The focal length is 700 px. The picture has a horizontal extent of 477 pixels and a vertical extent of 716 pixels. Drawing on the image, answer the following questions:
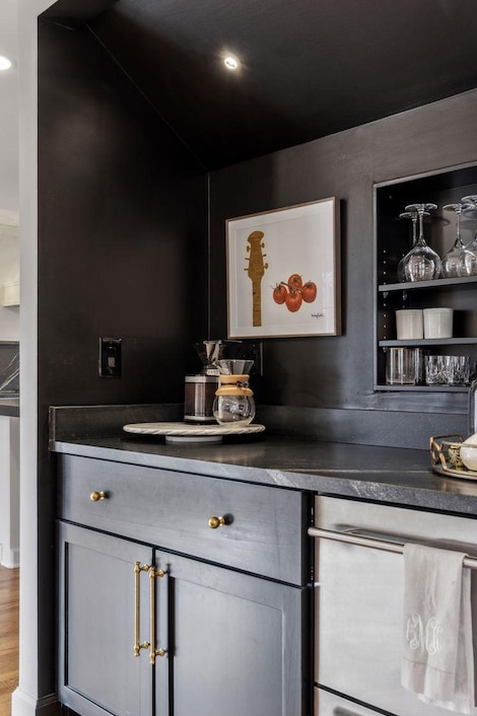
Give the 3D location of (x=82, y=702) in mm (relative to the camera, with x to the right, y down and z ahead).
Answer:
(-443, 981, 1973)

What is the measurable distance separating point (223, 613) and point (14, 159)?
367 centimetres

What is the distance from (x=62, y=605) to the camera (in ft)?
6.79

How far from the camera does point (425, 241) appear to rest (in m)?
1.98

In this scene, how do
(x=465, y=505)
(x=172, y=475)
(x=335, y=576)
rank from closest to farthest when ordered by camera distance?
(x=465, y=505), (x=335, y=576), (x=172, y=475)

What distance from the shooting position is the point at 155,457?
172 centimetres

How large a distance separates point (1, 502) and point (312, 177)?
8.99 ft

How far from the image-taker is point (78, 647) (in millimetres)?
2005

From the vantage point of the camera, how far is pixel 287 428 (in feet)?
7.41

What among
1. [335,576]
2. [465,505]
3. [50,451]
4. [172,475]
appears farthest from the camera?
[50,451]

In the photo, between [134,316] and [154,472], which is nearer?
[154,472]

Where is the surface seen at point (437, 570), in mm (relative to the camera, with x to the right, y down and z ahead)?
(335, 357, 1153)

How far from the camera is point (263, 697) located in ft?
4.78

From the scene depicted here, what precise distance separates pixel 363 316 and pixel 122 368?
0.80m

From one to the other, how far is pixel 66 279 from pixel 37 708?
128 centimetres

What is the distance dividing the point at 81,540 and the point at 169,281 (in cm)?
93

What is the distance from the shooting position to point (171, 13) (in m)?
2.08

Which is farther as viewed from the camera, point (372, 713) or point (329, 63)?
point (329, 63)

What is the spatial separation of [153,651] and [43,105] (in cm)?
159

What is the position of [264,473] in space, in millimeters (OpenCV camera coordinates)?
(54, 240, 1443)

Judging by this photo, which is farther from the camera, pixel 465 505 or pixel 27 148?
pixel 27 148

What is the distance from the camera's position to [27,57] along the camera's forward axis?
7.12 ft

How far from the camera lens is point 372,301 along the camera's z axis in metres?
2.04
